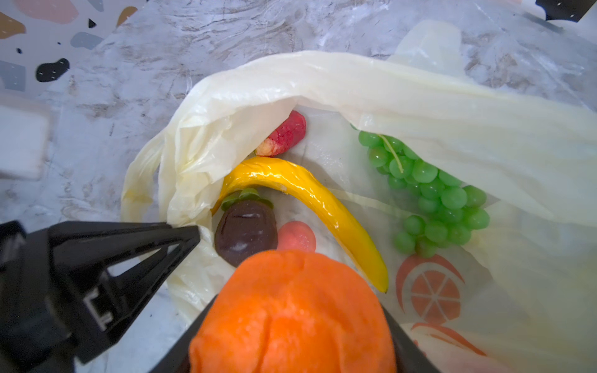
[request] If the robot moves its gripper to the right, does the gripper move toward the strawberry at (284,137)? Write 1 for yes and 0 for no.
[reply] 0
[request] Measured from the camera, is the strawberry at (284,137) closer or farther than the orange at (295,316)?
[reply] Farther.
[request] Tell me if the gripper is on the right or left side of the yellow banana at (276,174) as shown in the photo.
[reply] Right.
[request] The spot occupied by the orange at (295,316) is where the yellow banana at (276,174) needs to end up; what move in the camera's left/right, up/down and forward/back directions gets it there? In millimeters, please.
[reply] 18 millimetres right, 44 millimetres down and 149 millimetres back.
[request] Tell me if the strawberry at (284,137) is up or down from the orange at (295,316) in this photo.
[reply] Up.
